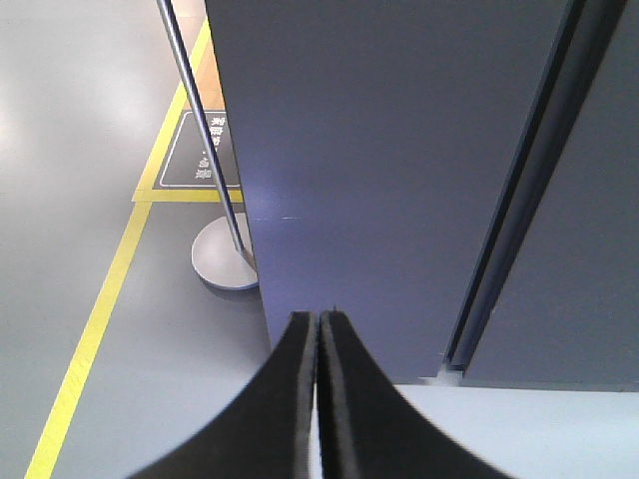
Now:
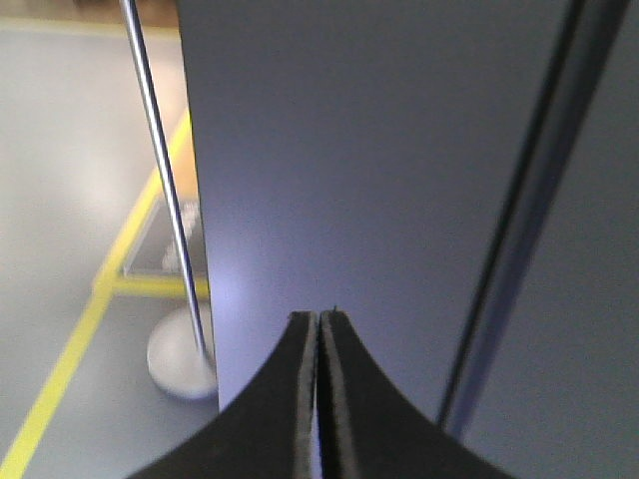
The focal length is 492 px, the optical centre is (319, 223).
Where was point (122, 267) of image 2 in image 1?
[158, 178]
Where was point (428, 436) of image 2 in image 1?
on the gripper
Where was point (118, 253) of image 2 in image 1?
[154, 167]
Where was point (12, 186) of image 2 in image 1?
[42, 106]
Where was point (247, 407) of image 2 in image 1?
on the gripper
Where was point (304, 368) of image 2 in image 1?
on the gripper
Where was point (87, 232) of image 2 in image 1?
[121, 147]
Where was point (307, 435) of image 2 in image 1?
on the gripper
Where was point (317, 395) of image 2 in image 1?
on the gripper
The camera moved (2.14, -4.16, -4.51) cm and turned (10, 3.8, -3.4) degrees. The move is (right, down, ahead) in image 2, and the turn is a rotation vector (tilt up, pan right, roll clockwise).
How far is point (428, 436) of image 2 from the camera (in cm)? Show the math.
Match in image 1: it moves with the camera, so can't triangulate
Depth by eye ≈ 7.0 cm
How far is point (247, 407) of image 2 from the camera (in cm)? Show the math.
Match in image 1: it moves with the camera, so can't triangulate
Depth by eye ≈ 7.6 cm
